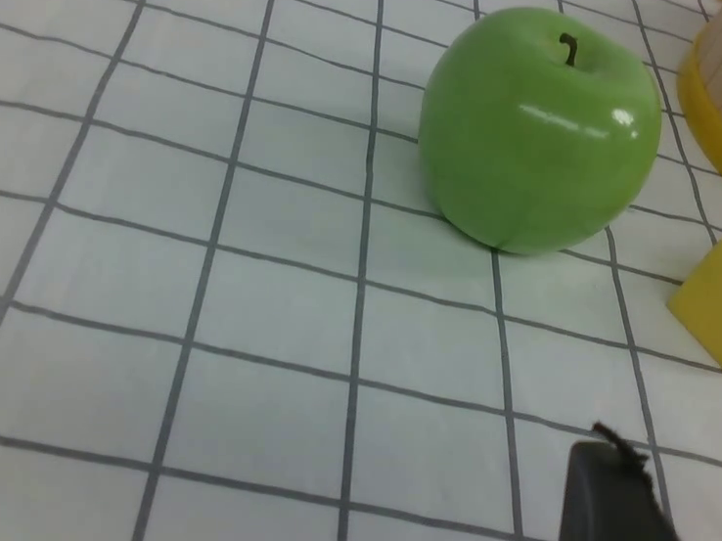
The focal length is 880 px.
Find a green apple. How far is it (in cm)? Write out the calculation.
Position in the image: (539, 112)
Opposite edges: (473, 237), (594, 31)
Size in pixels = √((594 − 473)² + (237 − 31)²) = 239 px
Actual size ≈ 7.7 cm
Depth = focal length × actual size ÷ size in pixels = 880 × 7.7 ÷ 239 = 28.4 cm
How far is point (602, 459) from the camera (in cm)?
10.5
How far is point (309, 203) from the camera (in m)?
0.29
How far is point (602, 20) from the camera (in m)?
0.46
